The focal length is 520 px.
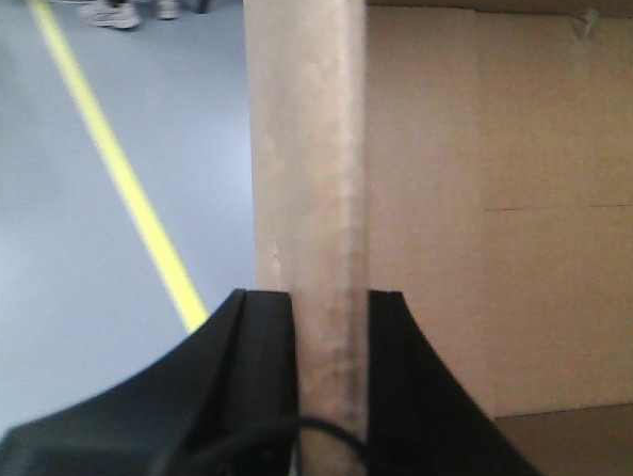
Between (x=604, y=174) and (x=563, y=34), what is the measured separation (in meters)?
0.100

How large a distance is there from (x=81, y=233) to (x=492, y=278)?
1284 millimetres

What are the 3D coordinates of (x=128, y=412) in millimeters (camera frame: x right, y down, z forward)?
(-24, 22, 68)

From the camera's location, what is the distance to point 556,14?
0.356 m

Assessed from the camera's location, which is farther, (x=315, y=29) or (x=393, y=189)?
(x=393, y=189)

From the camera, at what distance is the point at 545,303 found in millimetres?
349

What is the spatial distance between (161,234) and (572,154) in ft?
4.745

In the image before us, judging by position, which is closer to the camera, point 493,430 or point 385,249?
point 493,430

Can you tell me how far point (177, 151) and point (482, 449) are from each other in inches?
70.24

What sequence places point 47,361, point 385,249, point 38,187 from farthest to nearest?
point 38,187 → point 47,361 → point 385,249

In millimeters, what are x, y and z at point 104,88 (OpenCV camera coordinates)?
(-805, -571, 1965)

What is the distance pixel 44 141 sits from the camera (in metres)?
1.688

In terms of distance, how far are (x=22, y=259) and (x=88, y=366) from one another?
0.365 metres

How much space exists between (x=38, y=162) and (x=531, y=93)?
5.615ft

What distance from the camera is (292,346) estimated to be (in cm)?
9.9

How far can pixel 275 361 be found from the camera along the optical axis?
0.091 metres

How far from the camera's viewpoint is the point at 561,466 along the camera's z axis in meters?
0.300

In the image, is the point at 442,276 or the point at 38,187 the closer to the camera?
the point at 442,276

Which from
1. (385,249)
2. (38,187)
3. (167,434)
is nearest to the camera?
(167,434)

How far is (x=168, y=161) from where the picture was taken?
1732mm

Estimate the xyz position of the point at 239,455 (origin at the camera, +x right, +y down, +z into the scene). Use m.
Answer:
(-0.011, 0.030, 0.075)

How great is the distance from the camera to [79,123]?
186.2 centimetres

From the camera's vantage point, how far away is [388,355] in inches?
3.61
